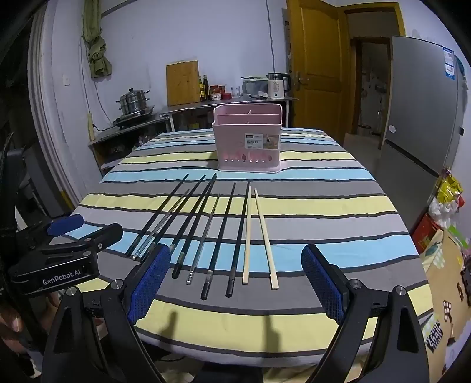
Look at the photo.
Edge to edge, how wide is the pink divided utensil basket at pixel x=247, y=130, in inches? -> 5.4 in
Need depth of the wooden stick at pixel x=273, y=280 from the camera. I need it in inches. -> 7.8 in
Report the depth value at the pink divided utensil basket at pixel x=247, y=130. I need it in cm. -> 35.0 cm
